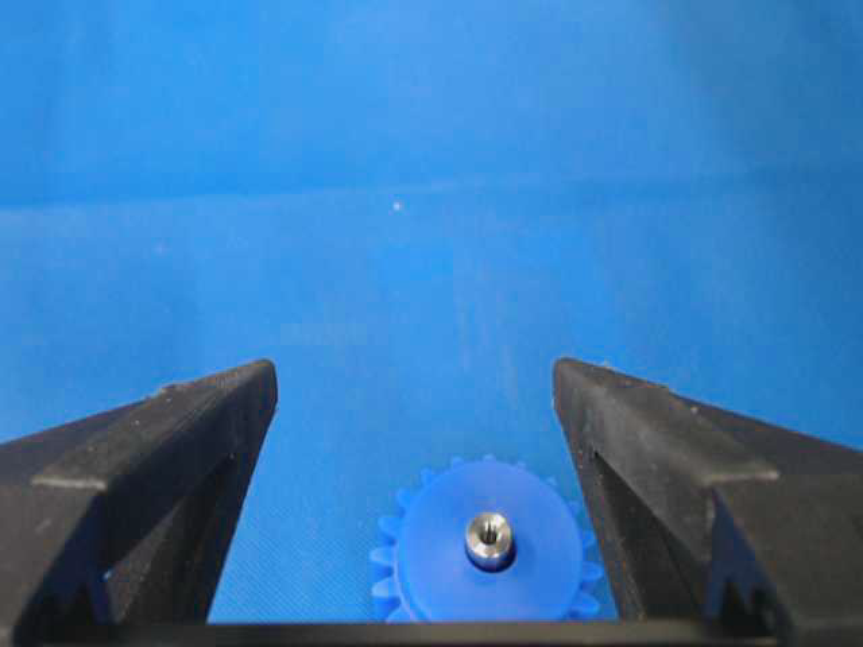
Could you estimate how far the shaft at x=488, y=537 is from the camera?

222 millimetres.

